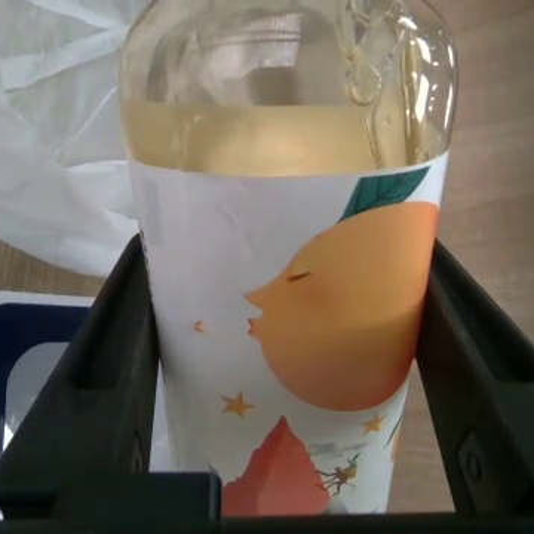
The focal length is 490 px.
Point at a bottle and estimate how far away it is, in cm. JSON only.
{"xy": [287, 94], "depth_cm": 7.2}
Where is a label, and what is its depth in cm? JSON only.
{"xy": [289, 257], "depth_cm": 7.9}
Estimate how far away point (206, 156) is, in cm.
7.5
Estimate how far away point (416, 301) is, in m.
0.093
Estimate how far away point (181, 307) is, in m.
0.090
